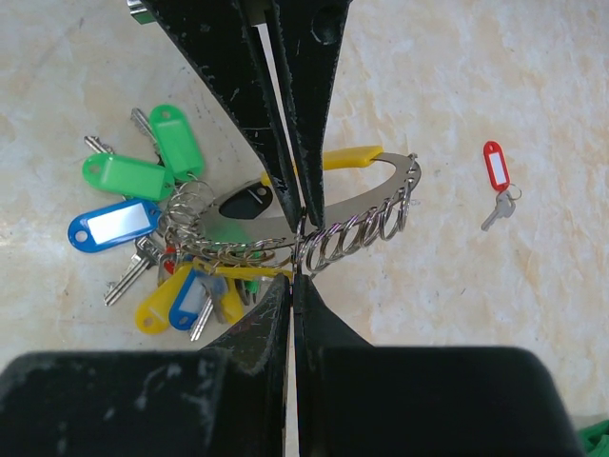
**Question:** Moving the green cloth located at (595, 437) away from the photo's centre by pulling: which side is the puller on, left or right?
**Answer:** right

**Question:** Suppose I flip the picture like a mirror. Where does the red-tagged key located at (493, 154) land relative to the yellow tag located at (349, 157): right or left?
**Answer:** left

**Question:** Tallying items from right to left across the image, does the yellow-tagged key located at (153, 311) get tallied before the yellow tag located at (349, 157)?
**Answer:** no

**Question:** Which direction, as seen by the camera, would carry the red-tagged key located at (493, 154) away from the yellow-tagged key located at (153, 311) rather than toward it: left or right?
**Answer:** right

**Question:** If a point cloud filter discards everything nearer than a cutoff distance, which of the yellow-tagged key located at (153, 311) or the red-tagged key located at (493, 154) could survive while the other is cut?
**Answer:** the red-tagged key

